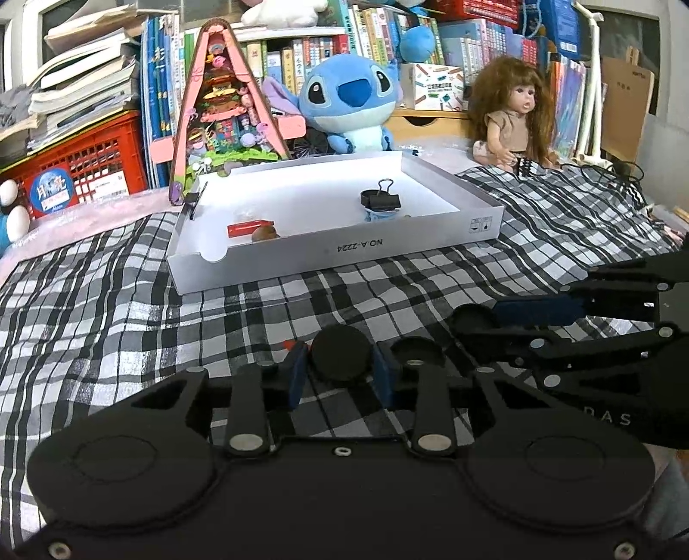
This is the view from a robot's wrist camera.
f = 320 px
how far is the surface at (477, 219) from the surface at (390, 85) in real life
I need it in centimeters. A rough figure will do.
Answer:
~27 centimeters
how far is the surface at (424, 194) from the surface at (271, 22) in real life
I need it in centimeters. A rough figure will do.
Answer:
~41 centimeters
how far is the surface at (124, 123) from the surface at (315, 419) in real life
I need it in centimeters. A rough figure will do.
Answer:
~48 centimeters
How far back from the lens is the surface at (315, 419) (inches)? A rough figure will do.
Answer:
~6 inches
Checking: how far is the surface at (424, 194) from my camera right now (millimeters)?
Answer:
~390 millimeters
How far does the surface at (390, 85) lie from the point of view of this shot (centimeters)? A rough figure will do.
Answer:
~41 centimeters
